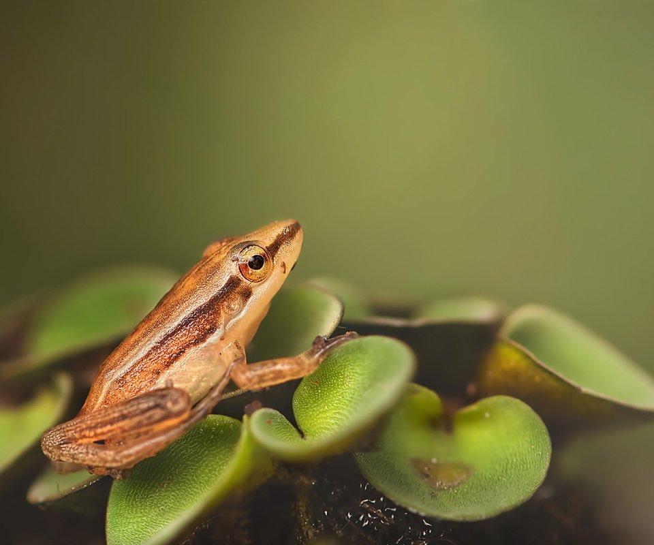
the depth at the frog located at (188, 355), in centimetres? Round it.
8 centimetres

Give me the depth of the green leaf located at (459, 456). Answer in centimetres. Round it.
7 centimetres

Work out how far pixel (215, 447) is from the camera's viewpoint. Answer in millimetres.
64 millimetres

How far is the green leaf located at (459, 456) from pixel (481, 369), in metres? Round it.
0.01 metres

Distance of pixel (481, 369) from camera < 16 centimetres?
Yes

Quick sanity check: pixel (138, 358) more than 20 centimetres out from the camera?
No

